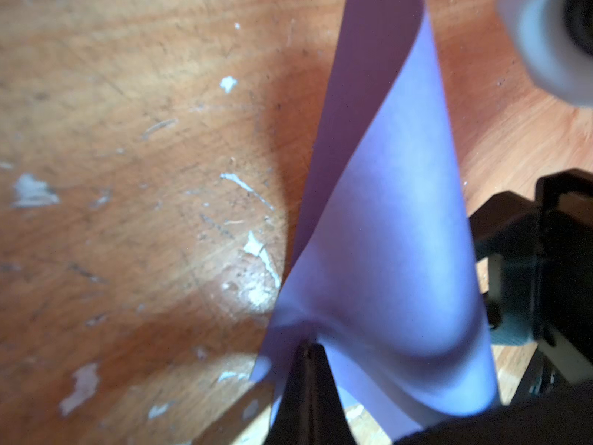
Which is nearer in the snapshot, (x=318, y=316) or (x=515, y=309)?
(x=318, y=316)

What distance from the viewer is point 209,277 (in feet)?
0.255

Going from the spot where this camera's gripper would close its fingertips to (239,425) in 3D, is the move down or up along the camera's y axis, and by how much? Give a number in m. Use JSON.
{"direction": "down", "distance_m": 0.018}

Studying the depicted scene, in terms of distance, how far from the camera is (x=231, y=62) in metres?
0.073

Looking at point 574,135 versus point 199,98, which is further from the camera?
point 574,135

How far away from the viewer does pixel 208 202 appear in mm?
75

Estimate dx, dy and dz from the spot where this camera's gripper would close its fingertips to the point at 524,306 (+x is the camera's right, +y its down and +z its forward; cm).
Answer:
(10.4, -1.1, 1.8)

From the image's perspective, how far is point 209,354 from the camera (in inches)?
3.18

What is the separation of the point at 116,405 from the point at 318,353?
5.8 cm

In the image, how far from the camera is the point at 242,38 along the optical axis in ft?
0.242

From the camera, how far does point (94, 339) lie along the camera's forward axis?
6.5 centimetres

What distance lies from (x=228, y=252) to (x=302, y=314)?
35mm

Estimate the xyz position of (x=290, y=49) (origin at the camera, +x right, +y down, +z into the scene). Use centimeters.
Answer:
(-0.2, -5.4, 8.2)

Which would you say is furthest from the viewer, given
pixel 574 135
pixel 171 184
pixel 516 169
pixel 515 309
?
pixel 574 135

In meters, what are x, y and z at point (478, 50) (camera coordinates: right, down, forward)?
(0.109, -0.097, 0.141)

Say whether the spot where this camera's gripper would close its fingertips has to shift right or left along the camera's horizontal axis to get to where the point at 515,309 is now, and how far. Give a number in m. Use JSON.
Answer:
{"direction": "right", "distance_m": 0.100}

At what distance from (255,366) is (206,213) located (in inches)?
2.09

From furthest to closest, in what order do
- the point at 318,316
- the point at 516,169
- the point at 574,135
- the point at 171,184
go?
the point at 574,135 → the point at 516,169 → the point at 318,316 → the point at 171,184

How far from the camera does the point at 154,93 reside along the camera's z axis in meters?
0.065

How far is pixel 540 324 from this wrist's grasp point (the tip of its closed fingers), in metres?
0.117

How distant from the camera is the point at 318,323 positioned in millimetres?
92

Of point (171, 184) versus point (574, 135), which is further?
point (574, 135)

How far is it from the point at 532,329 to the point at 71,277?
0.183m

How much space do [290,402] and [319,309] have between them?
1.11 inches

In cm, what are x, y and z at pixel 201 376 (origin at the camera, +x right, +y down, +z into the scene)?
(-2.9, 4.5, 8.0)

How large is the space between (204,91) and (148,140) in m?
0.020

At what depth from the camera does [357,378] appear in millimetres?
99
